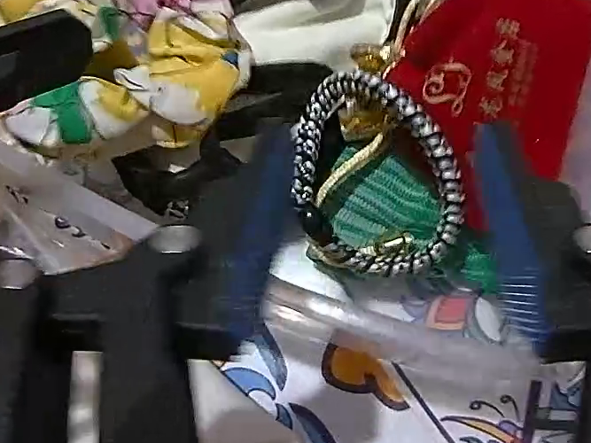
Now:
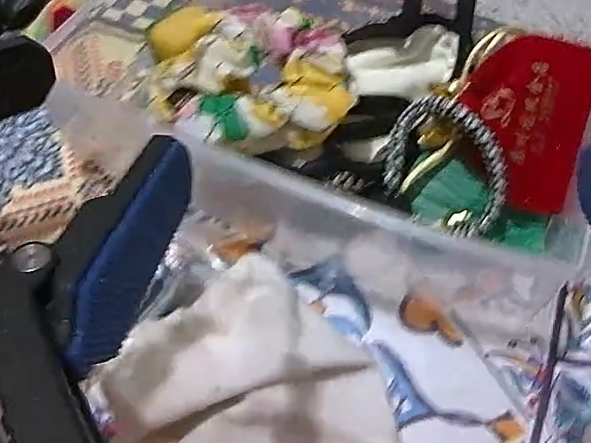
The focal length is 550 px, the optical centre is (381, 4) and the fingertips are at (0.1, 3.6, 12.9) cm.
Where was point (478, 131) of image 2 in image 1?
[416, 120]
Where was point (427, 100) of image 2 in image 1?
[346, 74]
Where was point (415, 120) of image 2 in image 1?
[331, 103]
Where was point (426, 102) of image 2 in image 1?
[345, 77]
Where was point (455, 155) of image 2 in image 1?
[391, 151]
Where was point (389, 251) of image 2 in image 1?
[290, 302]
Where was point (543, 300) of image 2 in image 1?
[519, 345]
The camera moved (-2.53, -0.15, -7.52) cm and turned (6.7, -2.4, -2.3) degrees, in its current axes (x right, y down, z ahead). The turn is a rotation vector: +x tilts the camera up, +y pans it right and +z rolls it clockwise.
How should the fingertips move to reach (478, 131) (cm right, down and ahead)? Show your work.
Same point in image 1: (416, 120)
Lens distortion: small
With the camera's turn undone = (416, 120) rotated by (-6.7, 2.4, 2.3) degrees = (435, 192)
Disparity in y = 192 - 131 = 61 px
Pixels from centre = 192 - 4 = 188 px
Depth = (focal length * move down - pixels from centre * move ahead) / disparity = (550 * (-0.15) - 188 * (-7.52)) / 61 = (-82.5 - (-1413.76)) / 61 = 1331.26 / 61 = 21.8 cm
Right of the camera ≈ 3.9 cm
Down from the camera ≈ 5.2 cm
From the fingertips = (right, down, depth) - fingertips = (3.9, 5.2, 21.8) - (0.1, 3.6, 12.9) = (3.8, 1.6, 8.9) cm
Would closing now pinch that exact spot? no
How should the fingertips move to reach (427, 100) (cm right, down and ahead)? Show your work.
Same point in image 1: (346, 74)
Lens distortion: small
With the camera's turn undone = (346, 74) rotated by (-6.7, 2.4, 2.3) degrees = (364, 139)
Disparity in x = 364 - 427 = -63 px
Pixels from centre = 364 - 381 = -17 px
Depth = (focal length * move right - pixels from centre * move ahead) / disparity = (550 * (-2.53) - (-17) * (-7.52)) / (-63) = (-1391.5 - 127.84) / (-63) = -1519.34 / (-63) = 24.1 cm
Right of the camera = (x - centre x) * depth / focal length = (427 - 381) * 24.1 / 550 = 2.0 cm
Down from the camera = (y - centre y) * depth / focal length = (100 - 4) * 24.1 / 550 = 4.2 cm
From the fingertips = (right, down, depth) - fingertips = (2.0, 4.2, 24.1) - (0.1, 3.6, 12.9) = (1.9, 0.6, 11.2) cm
Would closing now pinch that exact spot? no
